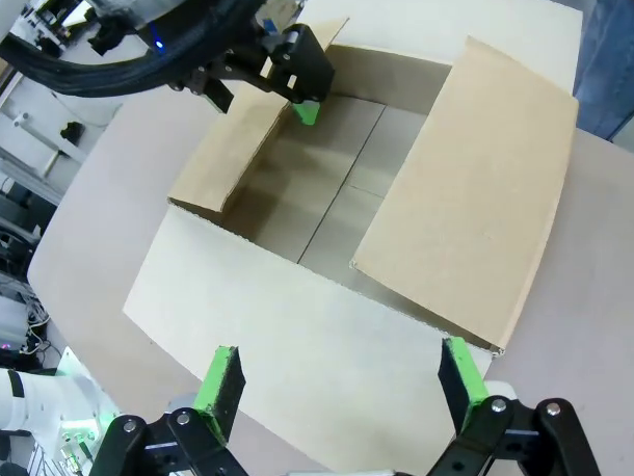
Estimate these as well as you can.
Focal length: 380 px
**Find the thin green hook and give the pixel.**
Not found.

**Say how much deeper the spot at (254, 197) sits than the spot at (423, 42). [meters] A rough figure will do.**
About 0.12 m.

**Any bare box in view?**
Yep.

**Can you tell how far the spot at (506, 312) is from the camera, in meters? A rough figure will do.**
About 0.23 m.

